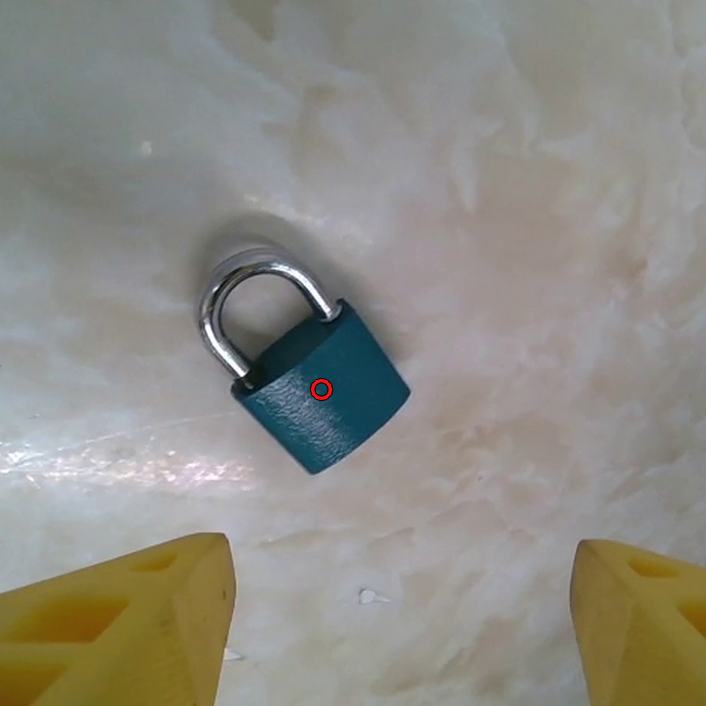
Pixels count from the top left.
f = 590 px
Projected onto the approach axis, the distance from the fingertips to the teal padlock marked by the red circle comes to 6 centimeters.
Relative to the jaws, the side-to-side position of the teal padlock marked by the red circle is 2 centimeters to the left.
